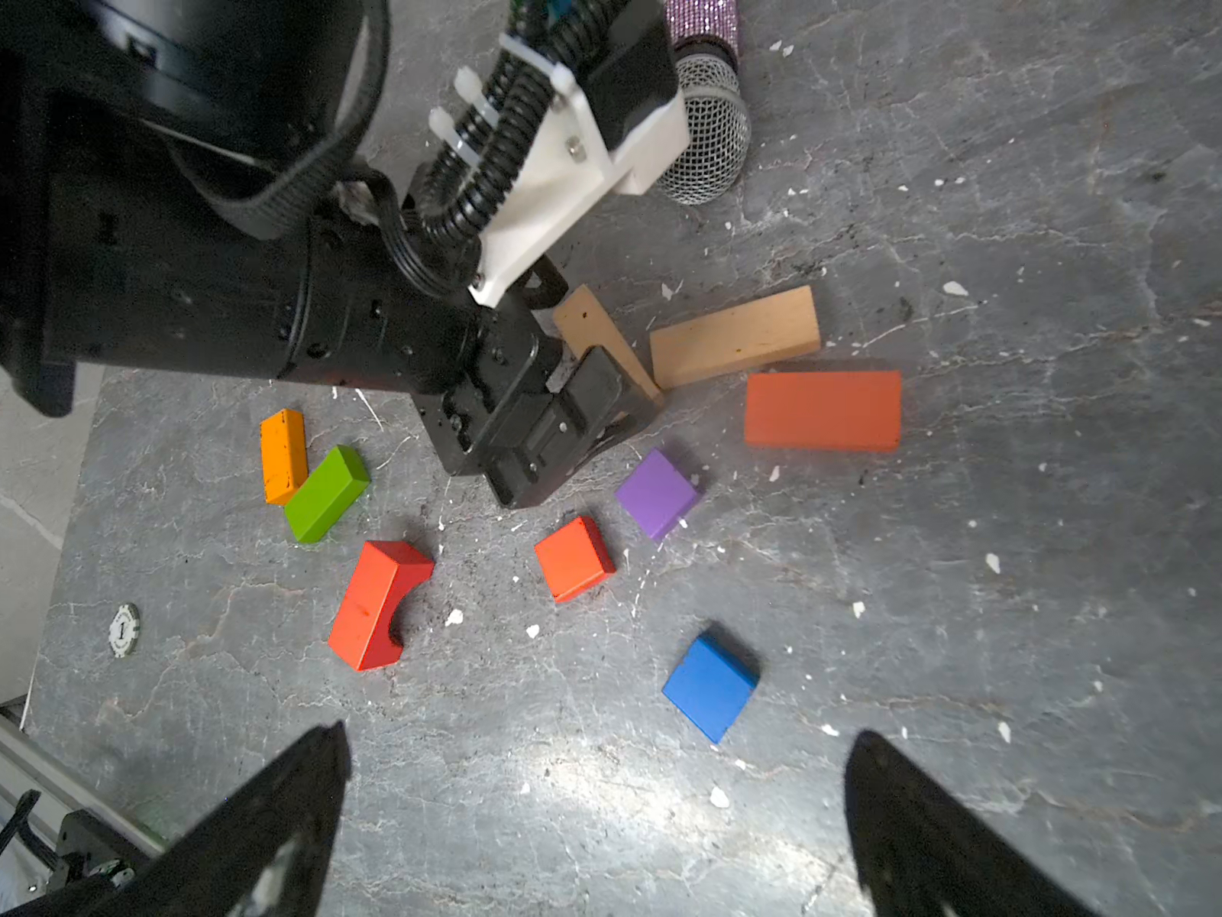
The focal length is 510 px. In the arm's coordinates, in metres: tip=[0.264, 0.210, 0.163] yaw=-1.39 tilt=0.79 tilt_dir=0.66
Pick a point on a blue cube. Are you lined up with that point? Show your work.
Blue cube: at (711, 686)
Spot straight below the gripper: (730, 652)
Gap right in the image ≈ -0.007 m
Gap up in the image ≈ -0.013 m
Image right, in the arm's axes = (cos(yaw), sin(yaw)) = (cos(-1.39), sin(-1.39)) = (0.180, -0.984)
Image up, in the arm's axes = (-sin(yaw), cos(yaw)) = (0.984, 0.180)
Move = gap right * image right + gap up * image up = -0.007 * (0.180, -0.984) + (-0.013) * (0.984, 0.180) = (-0.014, 0.005) m
New position = tip + move = (0.264, 0.210) + (-0.014, 0.005) = (0.250, 0.215) m
Distance to move = sqrt((-0.014)^2 + 0.005^2) = 0.015 m
Lined up (within 0.02 m)? 0.015 < 0.02, so yes
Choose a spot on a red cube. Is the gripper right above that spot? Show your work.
Red cube: at (573, 558)
Spot straight below the gripper: (730, 652)
Gap right in the image ≈ -0.072 m
Gap up in the image ≈ 0.038 m
Image right, in the arm's axes = (cos(yaw), sin(yaw)) = (cos(-1.39), sin(-1.39)) = (0.180, -0.984)
Image up, in the arm's axes = (-sin(yaw), cos(yaw)) = (0.984, 0.180)
Move = gap right * image right + gap up * image up = -0.072 * (0.180, -0.984) + 0.038 * (0.984, 0.180) = (0.024, 0.078) m
New position = tip + move = (0.264, 0.210) + (0.024, 0.078) = (0.288, 0.288) m
Distance to move = sqrt(0.024^2 + 0.078^2) = 0.082 m
Lined up (within 0.02 m)? 0.082 >= 0.02, so no
